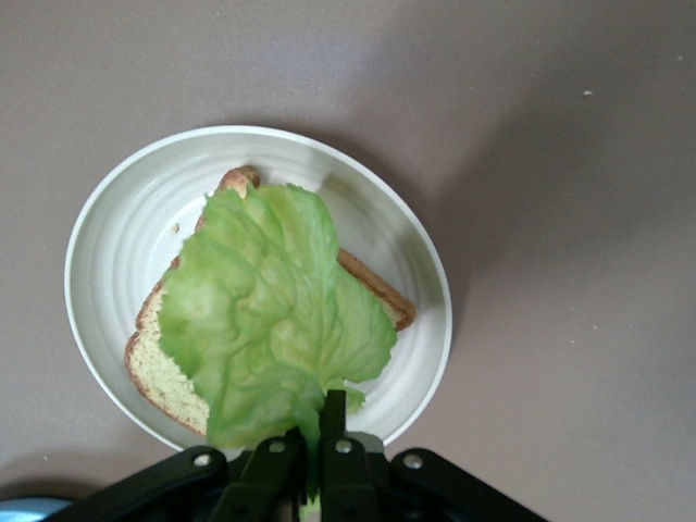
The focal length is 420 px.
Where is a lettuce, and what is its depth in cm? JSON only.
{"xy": [269, 326], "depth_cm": 13.1}
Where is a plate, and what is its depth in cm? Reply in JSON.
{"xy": [136, 220], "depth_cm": 21.0}
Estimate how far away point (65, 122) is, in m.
0.213
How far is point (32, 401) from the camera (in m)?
0.283
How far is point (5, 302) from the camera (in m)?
0.256
